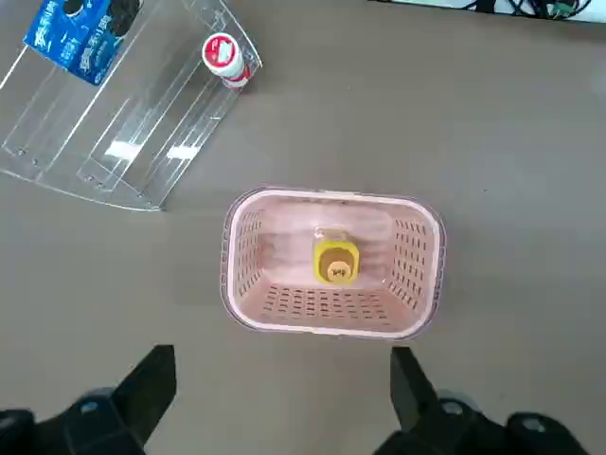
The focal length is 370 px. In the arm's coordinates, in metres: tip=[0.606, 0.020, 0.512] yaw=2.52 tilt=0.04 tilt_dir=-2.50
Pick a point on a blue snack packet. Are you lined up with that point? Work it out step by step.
Blue snack packet: at (79, 33)
Where the gripper would land: (301, 236)
Error right in the picture ≈ -0.232 m
Error up in the picture ≈ 0.243 m
Picture right, in the arm's axes = (cos(yaw), sin(yaw)) = (cos(2.52), sin(2.52)) = (-0.813, 0.582)
Picture up, in the arm's axes = (-sin(yaw), cos(yaw)) = (-0.582, -0.813)
Move = error right * picture right + error up * picture up = -0.232 * (-0.813, 0.582) + 0.243 * (-0.582, -0.813) = (0.047, -0.333) m
Goal = tip + move = (0.606, 0.020) + (0.047, -0.333) = (0.653, -0.313) m
Distance to move = sqrt(0.047^2 + (-0.333)^2) = 0.336 m
Lined up (within 0.02 m)? 0.336 >= 0.02, so no
